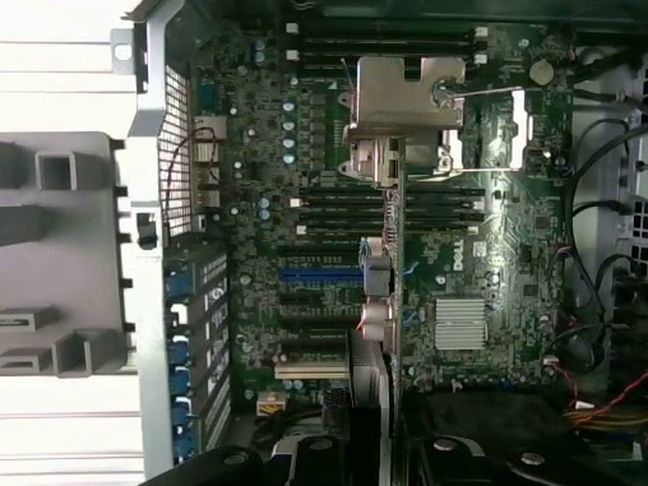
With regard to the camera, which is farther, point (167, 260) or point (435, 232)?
point (435, 232)

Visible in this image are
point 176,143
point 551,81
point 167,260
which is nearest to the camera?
point 167,260

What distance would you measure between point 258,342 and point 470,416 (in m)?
0.18

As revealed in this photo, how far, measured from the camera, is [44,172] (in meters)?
0.40

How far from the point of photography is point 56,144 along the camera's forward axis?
43.1cm

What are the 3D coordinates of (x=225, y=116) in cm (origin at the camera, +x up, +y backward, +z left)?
(9.5, -38.3, 7.4)

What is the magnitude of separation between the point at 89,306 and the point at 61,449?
0.14 metres

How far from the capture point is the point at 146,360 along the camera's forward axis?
27.9cm

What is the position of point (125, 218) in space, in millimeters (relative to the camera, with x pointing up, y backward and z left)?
(21, -444, 171)

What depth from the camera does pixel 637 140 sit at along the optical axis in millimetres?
333

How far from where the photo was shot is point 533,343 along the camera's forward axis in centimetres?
42.9

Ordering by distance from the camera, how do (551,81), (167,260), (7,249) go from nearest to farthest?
(167,260) → (551,81) → (7,249)

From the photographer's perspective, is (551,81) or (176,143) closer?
(176,143)

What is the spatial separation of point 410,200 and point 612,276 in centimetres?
19.6

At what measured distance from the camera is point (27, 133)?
0.43 meters

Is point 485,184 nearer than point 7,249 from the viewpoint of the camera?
Yes

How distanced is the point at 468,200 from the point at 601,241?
0.13m

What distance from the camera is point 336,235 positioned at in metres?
0.42

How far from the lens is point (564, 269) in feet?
1.38

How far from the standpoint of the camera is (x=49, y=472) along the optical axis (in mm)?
470

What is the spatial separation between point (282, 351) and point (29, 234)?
23.0 centimetres

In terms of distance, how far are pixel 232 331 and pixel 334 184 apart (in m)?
0.15

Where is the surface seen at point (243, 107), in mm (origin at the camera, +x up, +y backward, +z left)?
(109, -411, 65)
